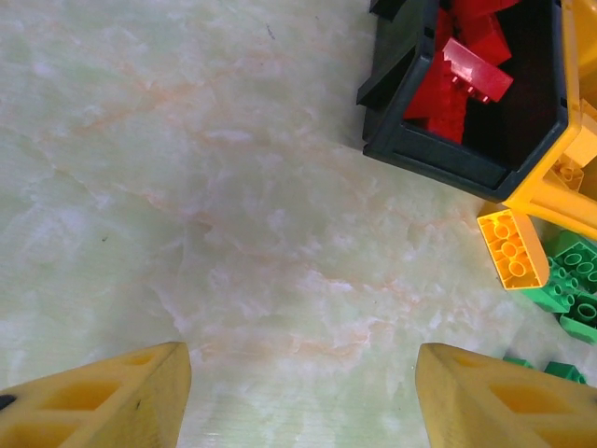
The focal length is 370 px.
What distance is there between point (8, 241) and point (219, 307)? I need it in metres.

About 0.113 metres, straight-line.

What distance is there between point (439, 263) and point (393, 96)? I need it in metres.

About 0.133 metres, straight-line.

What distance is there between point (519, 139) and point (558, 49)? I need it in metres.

About 0.067 metres, straight-line.

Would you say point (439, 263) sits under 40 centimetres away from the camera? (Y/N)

Y

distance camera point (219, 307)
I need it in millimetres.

About 217 millimetres from the camera.

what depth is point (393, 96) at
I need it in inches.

I'd estimate 9.1 inches.

